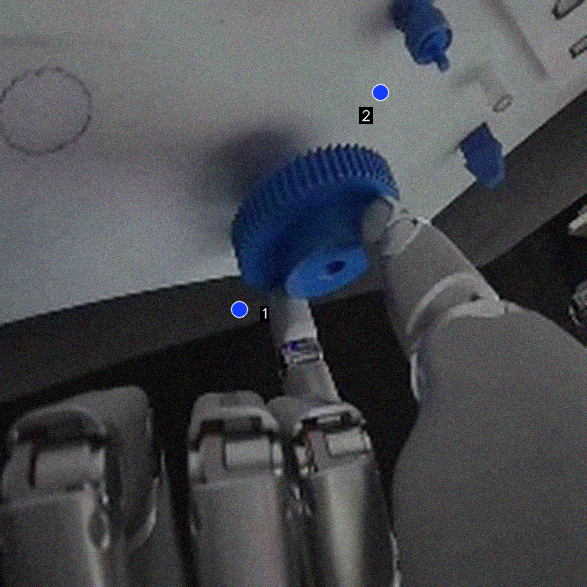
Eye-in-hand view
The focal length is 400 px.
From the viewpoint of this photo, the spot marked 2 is 13.9 centimetres away.
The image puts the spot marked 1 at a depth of 27.5 centimetres.
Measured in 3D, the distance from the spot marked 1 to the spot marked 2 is 16.6 centimetres.
